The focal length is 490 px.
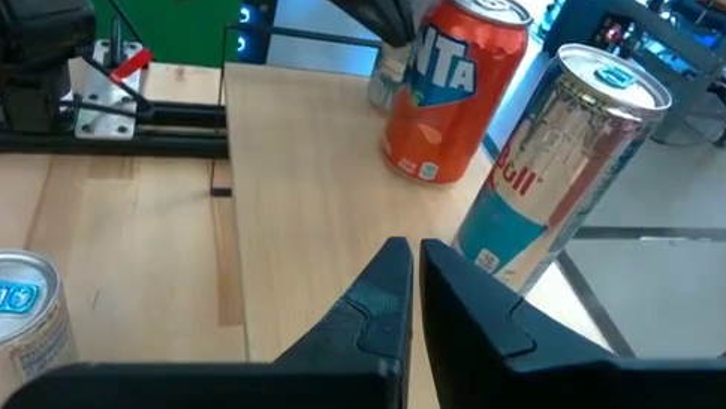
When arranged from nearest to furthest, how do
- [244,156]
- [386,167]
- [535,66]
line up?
[244,156]
[386,167]
[535,66]

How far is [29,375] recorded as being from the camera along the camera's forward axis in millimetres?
232

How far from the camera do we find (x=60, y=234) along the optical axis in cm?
40.9

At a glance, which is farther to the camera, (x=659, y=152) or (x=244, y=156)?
(x=659, y=152)

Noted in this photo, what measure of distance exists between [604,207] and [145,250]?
2192 millimetres

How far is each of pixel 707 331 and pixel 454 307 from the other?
2133 millimetres

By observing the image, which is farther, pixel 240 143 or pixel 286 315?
pixel 240 143

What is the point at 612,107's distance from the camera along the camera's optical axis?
188 millimetres

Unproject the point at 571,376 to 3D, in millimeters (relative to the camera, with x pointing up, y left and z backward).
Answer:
(-15, -18, -43)

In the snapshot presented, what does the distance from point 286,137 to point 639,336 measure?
1730mm

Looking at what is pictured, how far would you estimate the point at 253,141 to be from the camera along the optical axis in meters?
0.33

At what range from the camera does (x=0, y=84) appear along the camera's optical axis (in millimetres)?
421

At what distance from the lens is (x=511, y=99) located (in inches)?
109.54

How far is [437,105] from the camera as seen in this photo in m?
0.29

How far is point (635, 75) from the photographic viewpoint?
209mm

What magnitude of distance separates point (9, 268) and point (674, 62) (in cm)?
359.5

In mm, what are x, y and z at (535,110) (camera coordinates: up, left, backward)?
(42, -76, -210)

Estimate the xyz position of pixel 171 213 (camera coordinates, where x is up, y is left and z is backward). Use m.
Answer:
(-0.008, 0.175, -0.453)

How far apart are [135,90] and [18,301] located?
0.38m

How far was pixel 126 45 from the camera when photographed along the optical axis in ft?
1.91

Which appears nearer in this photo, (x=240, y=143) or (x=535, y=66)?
(x=240, y=143)

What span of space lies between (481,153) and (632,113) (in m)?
0.20

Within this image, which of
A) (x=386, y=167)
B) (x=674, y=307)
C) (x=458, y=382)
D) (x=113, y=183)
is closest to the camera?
(x=458, y=382)
